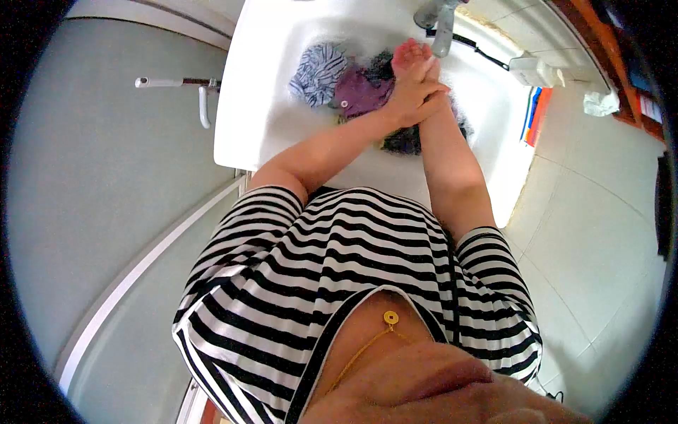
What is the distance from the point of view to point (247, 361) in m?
0.116

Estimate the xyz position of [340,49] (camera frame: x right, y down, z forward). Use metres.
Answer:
(0.002, -0.357, 0.402)

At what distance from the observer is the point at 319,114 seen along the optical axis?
19.18 inches

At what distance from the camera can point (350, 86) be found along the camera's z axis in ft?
1.445

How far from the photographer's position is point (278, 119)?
0.463 meters

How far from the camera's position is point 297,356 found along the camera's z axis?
0.125 meters

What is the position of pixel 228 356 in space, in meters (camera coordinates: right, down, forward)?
(-0.082, 0.110, 0.115)

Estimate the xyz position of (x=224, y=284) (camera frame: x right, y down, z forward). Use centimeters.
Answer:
(-9.1, 6.2, 14.6)

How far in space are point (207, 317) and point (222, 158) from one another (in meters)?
0.405

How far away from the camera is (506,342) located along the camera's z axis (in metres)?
0.123

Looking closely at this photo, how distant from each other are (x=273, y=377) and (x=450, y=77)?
25.82 inches

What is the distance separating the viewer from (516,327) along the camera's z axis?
129 mm

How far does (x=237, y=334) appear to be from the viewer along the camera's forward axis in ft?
0.411

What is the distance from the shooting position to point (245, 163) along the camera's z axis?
44.8cm
